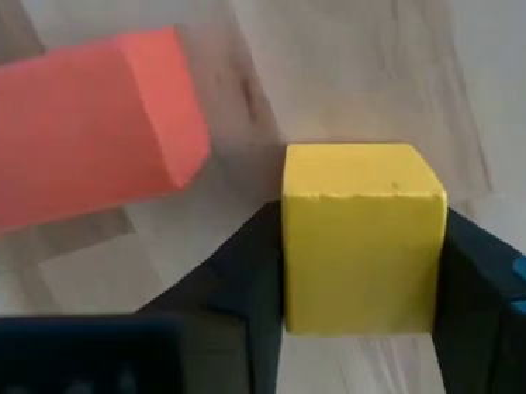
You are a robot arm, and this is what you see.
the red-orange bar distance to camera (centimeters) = 7.9
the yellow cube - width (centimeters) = 2.9
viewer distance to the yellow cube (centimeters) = 8.3
